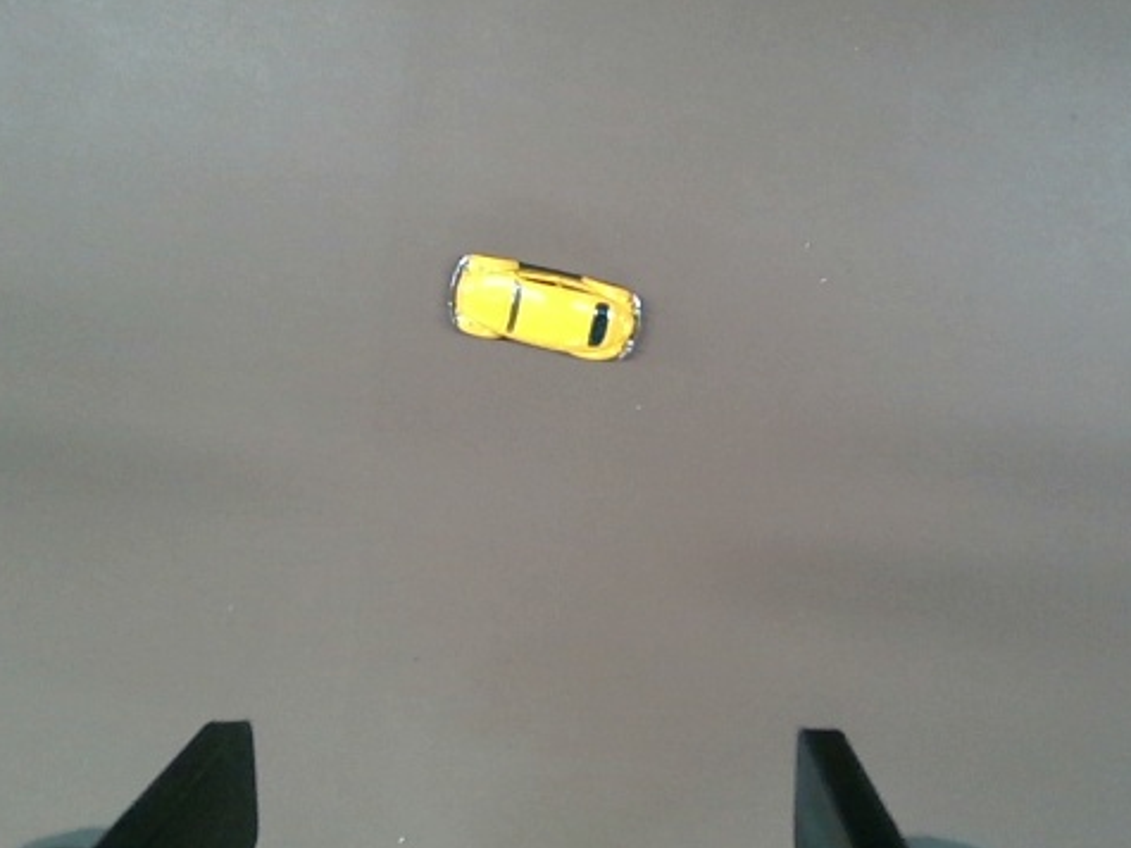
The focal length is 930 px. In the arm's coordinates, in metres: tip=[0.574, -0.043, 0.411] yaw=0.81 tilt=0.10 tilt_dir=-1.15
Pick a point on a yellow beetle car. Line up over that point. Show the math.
Yellow beetle car: at (510, 301)
Where the gripper would land: (595, 370)
Error right in the picture ≈ -0.047 m
Error up in the picture ≈ 0.045 m
Picture right, in the arm's axes = (cos(yaw), sin(yaw)) = (cos(0.81), sin(0.81)) = (0.689, 0.724)
Picture up, in the arm's axes = (-sin(yaw), cos(yaw)) = (-0.724, 0.689)
Move = error right × picture right + error up × picture up = -0.047 × (0.689, 0.724) + 0.045 × (-0.724, 0.689) = (-0.065, -0.003) m
Goal = tip + move = (0.574, -0.043) + (-0.065, -0.003) = (0.509, -0.046) m
Length of the move = √((-0.065)² + (-0.003)²) = 0.065 m
Already lined up (within 0.02 m)? 0.065 ≥ 0.02, so no
